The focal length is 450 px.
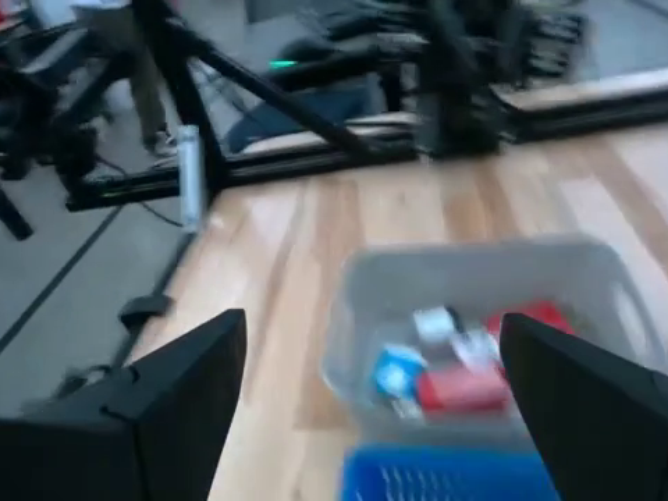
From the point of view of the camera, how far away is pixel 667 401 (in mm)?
64

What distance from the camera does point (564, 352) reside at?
0.269ft

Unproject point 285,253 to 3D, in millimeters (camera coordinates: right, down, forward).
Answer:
(-58, 4, 542)

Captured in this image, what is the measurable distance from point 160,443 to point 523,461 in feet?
0.745

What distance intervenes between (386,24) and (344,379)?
0.321 m

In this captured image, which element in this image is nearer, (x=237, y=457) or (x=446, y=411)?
(x=446, y=411)

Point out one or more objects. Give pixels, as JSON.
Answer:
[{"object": "grey tray", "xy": [452, 365]}]

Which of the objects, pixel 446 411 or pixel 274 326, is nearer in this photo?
pixel 446 411

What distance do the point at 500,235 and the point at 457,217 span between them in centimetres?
5.9

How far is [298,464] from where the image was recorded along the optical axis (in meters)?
0.324

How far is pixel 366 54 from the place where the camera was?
0.970m

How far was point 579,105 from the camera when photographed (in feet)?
2.115

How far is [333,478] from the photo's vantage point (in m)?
0.309

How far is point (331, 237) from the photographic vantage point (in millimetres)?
546

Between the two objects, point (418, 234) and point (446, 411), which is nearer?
point (446, 411)

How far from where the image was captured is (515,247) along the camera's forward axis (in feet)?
1.126

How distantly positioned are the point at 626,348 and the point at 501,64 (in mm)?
256

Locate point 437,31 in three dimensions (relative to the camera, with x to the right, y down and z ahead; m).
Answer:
(0.092, -0.194, 0.398)
